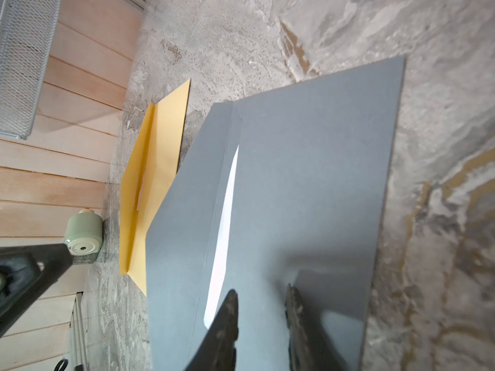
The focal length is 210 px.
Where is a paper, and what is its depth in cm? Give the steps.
Location: (149, 173)
Edge pixels: (125, 273), (169, 94)
Size in pixels = sqrt((169 - 125)^2 + (273 - 94)^2) = 184 px
True size: about 22.5 cm
Depth = focal length * true size / size in pixels = 210 * 22.5 / 184 = 25.7 cm
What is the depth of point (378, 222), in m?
0.077
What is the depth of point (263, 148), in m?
0.125
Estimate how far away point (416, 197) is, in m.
0.073
